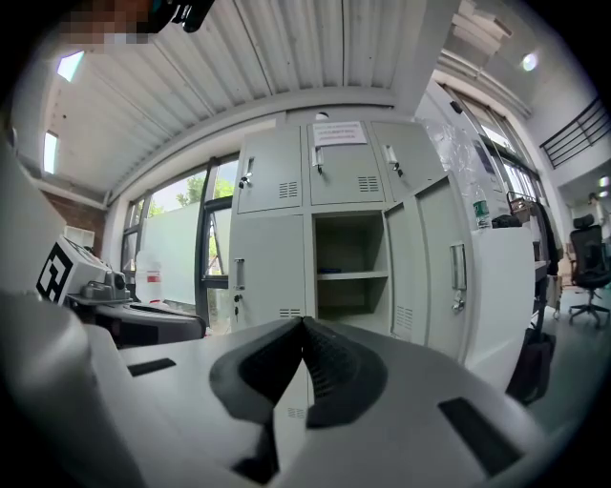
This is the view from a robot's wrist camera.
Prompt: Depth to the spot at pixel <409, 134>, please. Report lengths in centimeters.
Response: Around 46.8 cm.

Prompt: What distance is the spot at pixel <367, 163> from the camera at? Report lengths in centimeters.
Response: Roughly 47.8 cm from the viewpoint.

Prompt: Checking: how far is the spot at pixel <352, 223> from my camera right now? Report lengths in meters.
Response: I'd say 0.610 m.

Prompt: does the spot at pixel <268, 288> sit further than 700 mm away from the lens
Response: no

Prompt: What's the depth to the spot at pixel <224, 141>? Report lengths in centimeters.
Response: The depth is 126.7 cm.

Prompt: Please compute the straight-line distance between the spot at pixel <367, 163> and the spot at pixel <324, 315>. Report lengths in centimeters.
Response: My estimate is 68.7 cm.

